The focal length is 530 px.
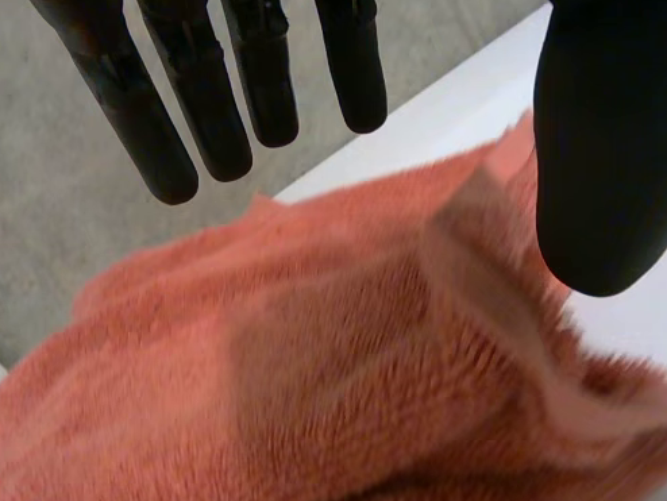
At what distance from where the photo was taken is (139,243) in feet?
1.679

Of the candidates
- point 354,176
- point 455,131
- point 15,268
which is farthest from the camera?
point 15,268

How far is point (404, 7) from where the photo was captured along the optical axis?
1.686ft

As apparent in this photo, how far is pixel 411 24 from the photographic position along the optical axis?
52.0 cm

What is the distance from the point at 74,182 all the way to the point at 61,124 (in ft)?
0.170

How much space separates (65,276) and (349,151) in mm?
292

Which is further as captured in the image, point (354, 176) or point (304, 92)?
point (304, 92)

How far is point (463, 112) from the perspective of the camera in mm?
385

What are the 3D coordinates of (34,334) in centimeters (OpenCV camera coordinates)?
(-28.6, 8.0, 51.0)

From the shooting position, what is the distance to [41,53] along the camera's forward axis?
45.2cm

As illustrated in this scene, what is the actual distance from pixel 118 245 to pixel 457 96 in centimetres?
33.8

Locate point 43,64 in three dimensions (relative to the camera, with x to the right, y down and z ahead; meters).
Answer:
(-0.247, -0.159, 0.454)

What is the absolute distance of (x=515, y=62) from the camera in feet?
1.358

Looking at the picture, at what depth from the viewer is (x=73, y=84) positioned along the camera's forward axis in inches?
18.25

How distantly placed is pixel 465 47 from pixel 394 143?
186mm

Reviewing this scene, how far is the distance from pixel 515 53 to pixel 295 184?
0.757 feet

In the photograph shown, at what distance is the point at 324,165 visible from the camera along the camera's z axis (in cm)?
51.4

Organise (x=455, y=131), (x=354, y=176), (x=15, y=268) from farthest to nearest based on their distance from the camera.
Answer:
1. (x=15, y=268)
2. (x=354, y=176)
3. (x=455, y=131)

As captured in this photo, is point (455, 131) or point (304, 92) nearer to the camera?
point (455, 131)

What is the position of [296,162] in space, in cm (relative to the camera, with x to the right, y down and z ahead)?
(-3.7, -8.7, 52.8)

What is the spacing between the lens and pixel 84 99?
468 millimetres

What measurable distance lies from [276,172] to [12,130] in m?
0.232

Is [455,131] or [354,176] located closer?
[455,131]
